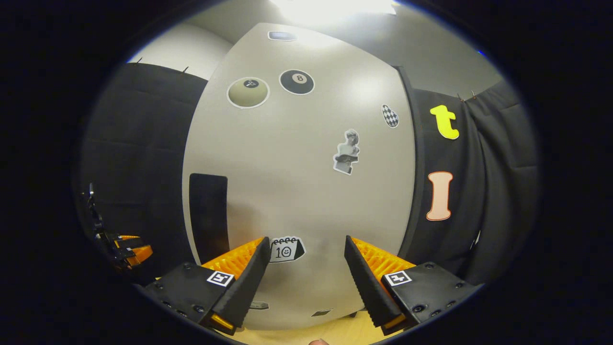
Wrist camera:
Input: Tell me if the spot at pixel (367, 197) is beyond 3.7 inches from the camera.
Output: Yes.
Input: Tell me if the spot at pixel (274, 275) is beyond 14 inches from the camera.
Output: No.
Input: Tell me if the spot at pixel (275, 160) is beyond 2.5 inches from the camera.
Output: Yes.
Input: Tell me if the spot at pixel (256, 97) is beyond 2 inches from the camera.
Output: Yes.
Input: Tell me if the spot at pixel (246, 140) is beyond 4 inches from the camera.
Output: Yes.
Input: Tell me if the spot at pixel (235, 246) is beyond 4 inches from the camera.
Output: Yes.
